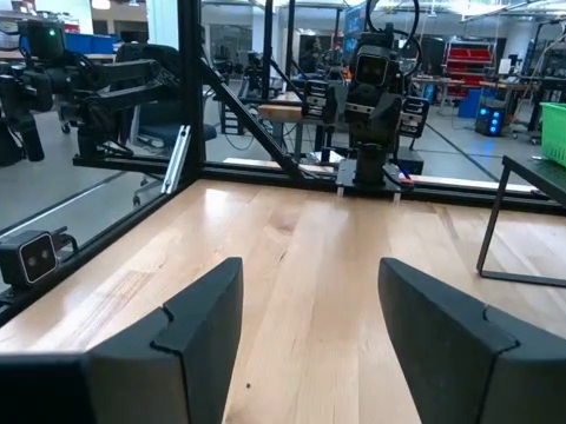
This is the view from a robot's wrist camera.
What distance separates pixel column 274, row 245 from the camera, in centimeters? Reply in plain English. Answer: The camera is separated from pixel column 274, row 245 by 53.6 cm.
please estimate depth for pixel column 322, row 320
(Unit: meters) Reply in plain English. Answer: The range from the camera to pixel column 322, row 320 is 0.386 m.
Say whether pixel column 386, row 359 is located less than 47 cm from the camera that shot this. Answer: Yep.
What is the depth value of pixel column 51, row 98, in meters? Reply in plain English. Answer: From the viewpoint of this photo, pixel column 51, row 98 is 0.672 m away.
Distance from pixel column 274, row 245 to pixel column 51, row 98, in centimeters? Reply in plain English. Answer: Straight-line distance, pixel column 51, row 98 to pixel column 274, row 245: 49.1 cm.
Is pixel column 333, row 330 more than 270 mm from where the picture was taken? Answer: Yep.
